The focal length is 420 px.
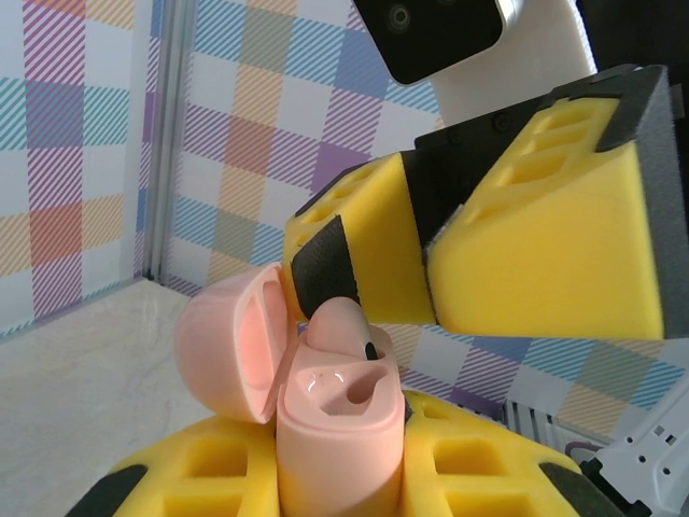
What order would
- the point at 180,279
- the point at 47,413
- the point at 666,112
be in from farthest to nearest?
1. the point at 180,279
2. the point at 47,413
3. the point at 666,112

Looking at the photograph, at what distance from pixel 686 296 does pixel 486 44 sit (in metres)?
0.092

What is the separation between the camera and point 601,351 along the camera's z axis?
675 millimetres

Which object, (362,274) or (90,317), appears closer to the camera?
(362,274)

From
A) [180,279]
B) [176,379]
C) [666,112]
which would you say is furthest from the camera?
[180,279]

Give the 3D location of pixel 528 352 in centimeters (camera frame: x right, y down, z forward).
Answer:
(32.1, 15.7, 71.1)

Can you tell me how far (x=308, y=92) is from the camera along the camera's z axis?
2.301 feet

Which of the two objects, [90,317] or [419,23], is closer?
[419,23]

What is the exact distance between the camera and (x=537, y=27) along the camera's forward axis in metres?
0.126

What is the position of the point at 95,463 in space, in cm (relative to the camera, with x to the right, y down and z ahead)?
(-26.0, 21.8, 44.8)

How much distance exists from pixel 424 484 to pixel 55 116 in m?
0.702

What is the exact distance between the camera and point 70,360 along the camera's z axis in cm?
57.6

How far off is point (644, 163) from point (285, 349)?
0.070m

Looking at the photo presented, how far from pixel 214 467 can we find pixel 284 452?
1.6cm

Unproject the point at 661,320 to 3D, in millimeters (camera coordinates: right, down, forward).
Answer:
(53, 10, 69)

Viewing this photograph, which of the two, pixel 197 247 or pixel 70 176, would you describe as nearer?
pixel 70 176

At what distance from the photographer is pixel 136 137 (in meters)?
0.741

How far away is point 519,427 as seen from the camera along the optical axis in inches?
26.75

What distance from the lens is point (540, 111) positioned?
0.102 meters

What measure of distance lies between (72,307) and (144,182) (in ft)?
0.847

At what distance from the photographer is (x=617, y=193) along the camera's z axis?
0.212 feet

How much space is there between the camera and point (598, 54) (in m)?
0.161

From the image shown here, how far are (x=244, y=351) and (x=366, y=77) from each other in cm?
67.7
